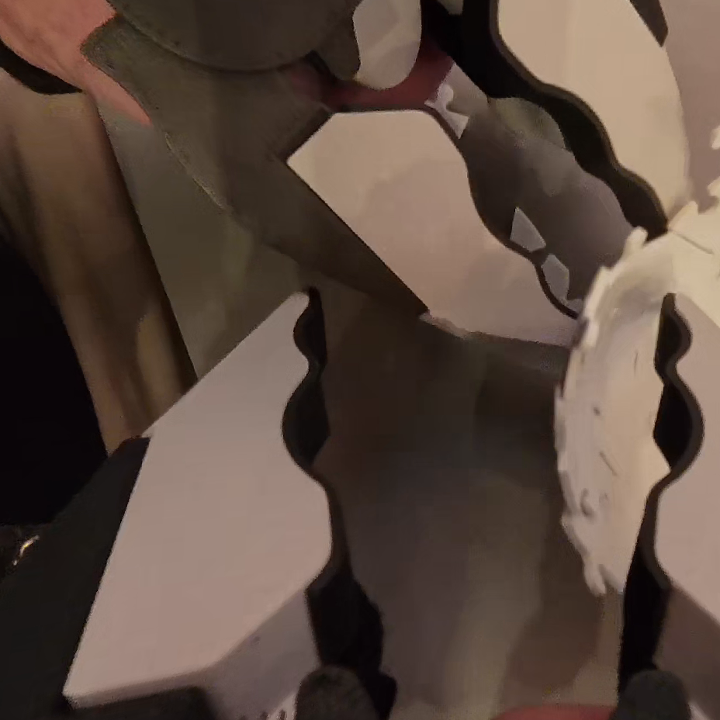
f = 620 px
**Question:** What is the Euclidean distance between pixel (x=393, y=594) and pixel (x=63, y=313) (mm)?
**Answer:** 167 mm

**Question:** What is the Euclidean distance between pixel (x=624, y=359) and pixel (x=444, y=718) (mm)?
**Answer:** 117 mm

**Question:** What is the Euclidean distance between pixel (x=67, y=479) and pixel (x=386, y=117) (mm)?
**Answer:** 173 mm

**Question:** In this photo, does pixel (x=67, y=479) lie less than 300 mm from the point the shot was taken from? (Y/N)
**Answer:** Y

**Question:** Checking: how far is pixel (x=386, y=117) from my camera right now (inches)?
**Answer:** 4.7 in

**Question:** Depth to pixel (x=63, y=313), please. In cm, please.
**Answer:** 26.7 cm

